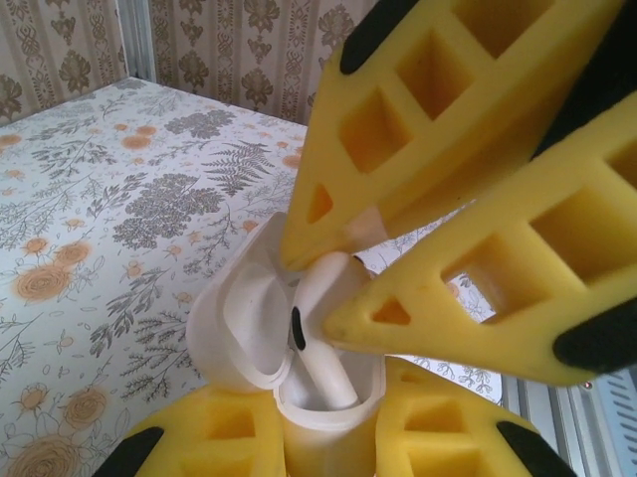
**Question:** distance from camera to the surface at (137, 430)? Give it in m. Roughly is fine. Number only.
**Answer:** 0.06

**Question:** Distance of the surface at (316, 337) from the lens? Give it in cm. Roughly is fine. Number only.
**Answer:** 7

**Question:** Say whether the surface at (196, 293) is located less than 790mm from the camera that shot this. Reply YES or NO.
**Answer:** YES.

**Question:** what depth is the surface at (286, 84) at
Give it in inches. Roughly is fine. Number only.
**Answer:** 29

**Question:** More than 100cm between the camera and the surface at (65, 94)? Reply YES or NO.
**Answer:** NO.

